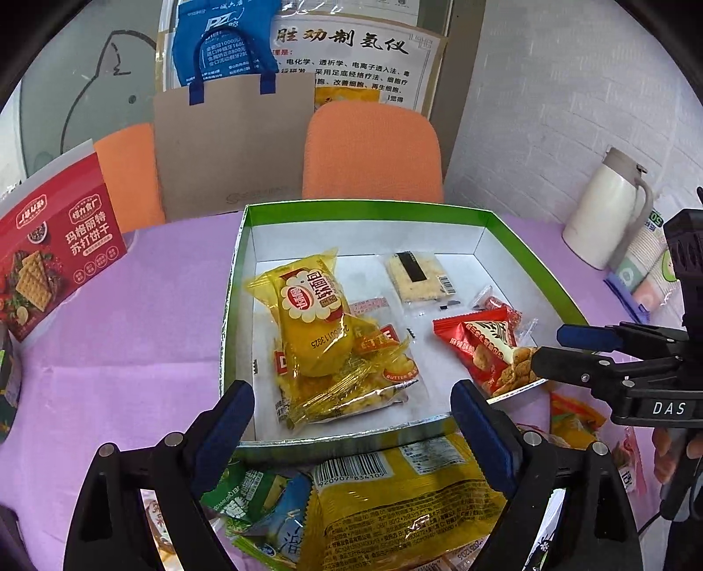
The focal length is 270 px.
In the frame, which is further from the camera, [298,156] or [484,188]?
[484,188]

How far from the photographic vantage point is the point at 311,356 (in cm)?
13.7

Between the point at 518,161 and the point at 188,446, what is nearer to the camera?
the point at 188,446

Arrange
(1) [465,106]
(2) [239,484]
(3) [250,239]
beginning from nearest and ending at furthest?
(2) [239,484] → (3) [250,239] → (1) [465,106]

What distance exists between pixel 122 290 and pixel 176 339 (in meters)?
0.121

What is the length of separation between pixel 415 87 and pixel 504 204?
0.529 metres

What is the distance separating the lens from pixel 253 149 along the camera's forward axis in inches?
22.26

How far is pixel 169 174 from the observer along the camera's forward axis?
0.517 meters

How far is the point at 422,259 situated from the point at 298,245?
13.2 centimetres

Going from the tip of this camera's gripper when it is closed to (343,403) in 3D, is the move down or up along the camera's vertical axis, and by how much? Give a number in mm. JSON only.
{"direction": "down", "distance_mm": 21}

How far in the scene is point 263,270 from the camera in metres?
0.264

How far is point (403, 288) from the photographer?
25.8 cm

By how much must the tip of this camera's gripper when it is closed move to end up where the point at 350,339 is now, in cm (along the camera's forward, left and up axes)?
(1.4, 0.1, 1.8)

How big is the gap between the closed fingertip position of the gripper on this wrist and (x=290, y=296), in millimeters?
56

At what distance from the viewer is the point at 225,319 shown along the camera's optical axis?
0.134 m

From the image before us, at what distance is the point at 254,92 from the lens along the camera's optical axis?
461mm

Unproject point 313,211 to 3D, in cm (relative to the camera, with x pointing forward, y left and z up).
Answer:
(24.4, 3.8, 9.3)

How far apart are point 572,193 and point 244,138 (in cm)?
84.3

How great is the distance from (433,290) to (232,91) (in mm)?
644

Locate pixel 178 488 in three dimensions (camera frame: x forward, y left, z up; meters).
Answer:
(0.045, 0.043, -0.044)

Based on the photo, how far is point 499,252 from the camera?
0.283 meters

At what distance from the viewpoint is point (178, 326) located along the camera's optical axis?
0.206 metres

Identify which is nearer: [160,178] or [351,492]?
[351,492]

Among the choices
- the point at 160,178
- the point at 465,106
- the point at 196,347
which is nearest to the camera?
the point at 196,347

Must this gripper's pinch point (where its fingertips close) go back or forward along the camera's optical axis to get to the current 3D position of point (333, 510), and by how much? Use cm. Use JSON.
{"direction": "back", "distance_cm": 2.6}

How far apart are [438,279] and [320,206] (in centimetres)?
13.8

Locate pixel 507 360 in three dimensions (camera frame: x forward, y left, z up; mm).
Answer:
(164, -108, -36)
